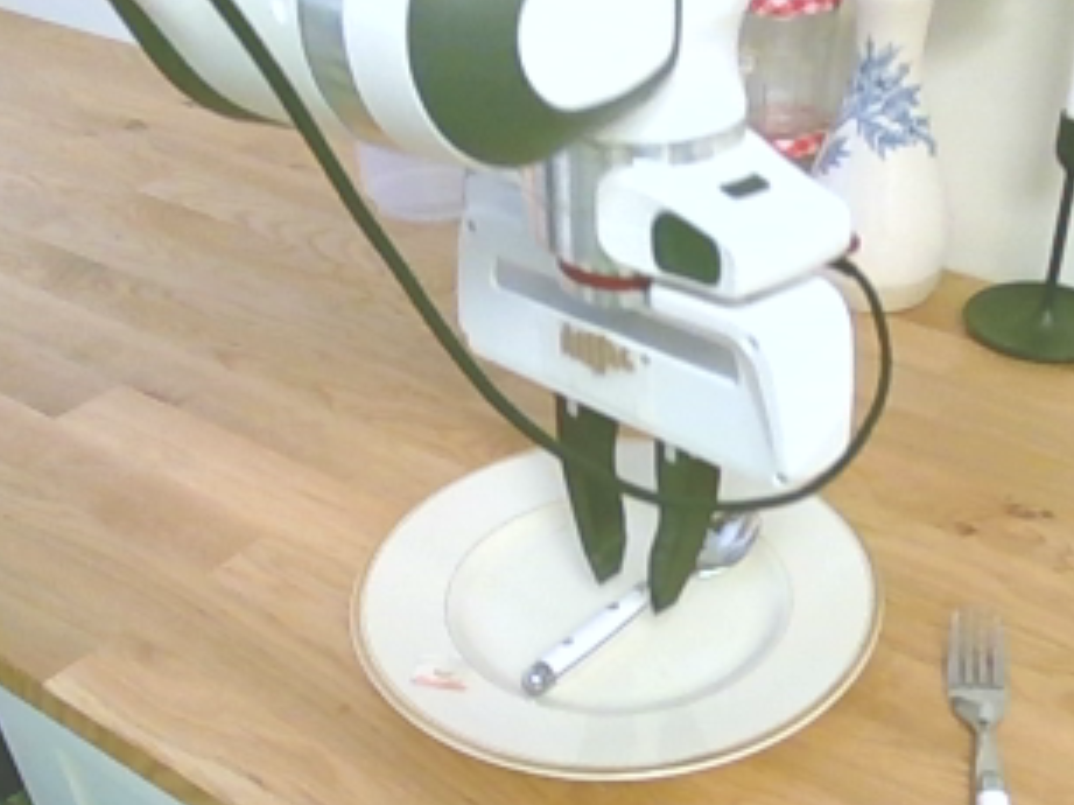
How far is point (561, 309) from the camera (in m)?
0.58
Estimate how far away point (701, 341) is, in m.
0.53
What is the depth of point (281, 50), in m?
0.42
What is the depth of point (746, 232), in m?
0.48
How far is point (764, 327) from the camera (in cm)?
48.9
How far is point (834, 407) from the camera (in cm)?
52.0
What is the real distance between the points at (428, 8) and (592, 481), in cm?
26.5
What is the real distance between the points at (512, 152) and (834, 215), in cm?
13.9
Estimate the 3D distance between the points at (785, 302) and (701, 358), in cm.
4.7
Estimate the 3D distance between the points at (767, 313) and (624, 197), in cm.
6.6
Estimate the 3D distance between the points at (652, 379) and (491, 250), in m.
0.10
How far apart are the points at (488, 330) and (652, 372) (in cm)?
10.4
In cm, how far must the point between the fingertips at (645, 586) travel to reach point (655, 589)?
2.3
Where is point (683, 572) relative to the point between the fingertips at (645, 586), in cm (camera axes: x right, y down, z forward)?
1.8, -0.7, -2.3
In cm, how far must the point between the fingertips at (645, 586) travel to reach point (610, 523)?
3.6
